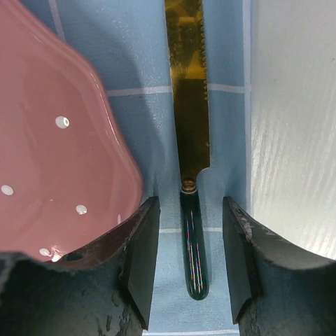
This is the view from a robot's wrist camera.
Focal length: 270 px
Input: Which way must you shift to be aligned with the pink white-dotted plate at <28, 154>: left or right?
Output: Left.
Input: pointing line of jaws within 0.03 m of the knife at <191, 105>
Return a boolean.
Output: False
